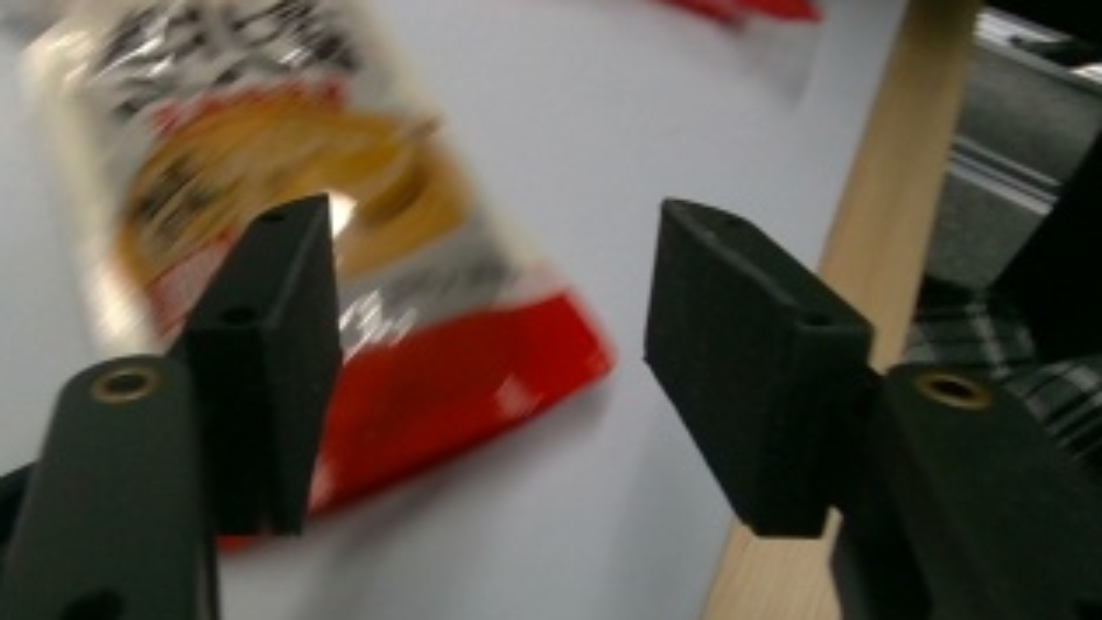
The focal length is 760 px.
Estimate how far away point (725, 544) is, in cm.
14.8
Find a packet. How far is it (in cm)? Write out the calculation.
Pixel: (229, 99)
Edges: (97, 323), (420, 95)
Size in the image = sqrt((420 - 97)^2 + (323 - 95)^2) = 395 px
True size ≈ 9.5 cm
Distance = focal length * true size / size in the image = 760 * 9.5 / 395 = 18.3 cm
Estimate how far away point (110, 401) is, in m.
0.072
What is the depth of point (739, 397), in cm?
8.7
